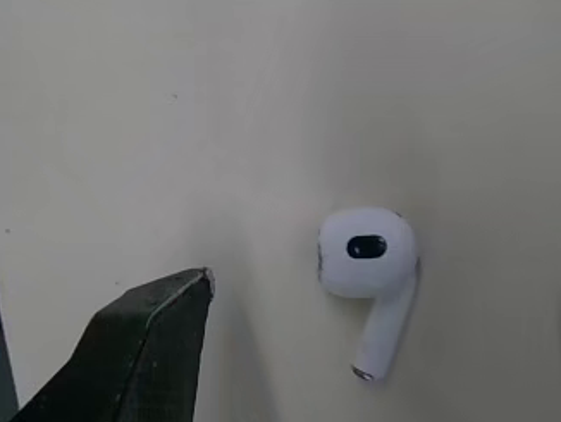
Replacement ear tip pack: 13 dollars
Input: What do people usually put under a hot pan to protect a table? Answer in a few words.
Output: A trivet or heatproof mat
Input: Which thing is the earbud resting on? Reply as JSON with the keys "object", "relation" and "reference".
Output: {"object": "earbud", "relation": "on", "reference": "pale flat surface"}
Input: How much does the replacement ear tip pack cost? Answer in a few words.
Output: 13 dollars
Input: Distance of pixel 6,40 from camera < 20 cm?
Output: Yes
Input: Guess how far pixel 505,38 is from the lens. Give it in centimetres. Reply in plain English.
Output: The distance from the camera to pixel 505,38 is 11.5 cm.
Input: Distance from camera to the loose white earbud at 365,257: does it exceed 6 cm?
Output: Yes
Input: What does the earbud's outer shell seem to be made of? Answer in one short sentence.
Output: It seems to be made of smooth, hard plastic.
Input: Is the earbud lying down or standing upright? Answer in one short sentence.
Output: The earbud is lying down.
